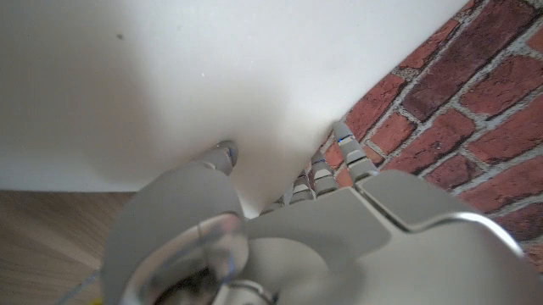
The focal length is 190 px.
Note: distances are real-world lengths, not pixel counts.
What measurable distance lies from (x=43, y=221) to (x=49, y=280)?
10.2 centimetres

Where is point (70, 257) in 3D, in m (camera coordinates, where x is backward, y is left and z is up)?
(-0.233, 0.242, -0.114)

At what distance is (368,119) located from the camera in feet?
1.45

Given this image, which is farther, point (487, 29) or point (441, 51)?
point (441, 51)

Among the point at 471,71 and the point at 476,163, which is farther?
the point at 476,163

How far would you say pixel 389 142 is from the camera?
0.44m

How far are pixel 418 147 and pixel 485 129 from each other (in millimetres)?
98

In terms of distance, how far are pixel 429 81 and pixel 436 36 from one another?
6.8 cm

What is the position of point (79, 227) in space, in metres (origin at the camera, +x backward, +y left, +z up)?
(-0.216, 0.215, -0.073)

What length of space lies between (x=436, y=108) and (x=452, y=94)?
3.0cm

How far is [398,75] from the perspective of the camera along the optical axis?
369 mm

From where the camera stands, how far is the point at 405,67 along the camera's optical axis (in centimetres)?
35.6

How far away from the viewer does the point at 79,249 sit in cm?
23.5

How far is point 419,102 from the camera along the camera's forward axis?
36.8 centimetres

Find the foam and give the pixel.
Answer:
[212, 76]

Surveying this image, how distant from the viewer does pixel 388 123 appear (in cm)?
41.9

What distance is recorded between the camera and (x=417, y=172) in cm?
42.8

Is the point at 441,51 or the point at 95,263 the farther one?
the point at 441,51
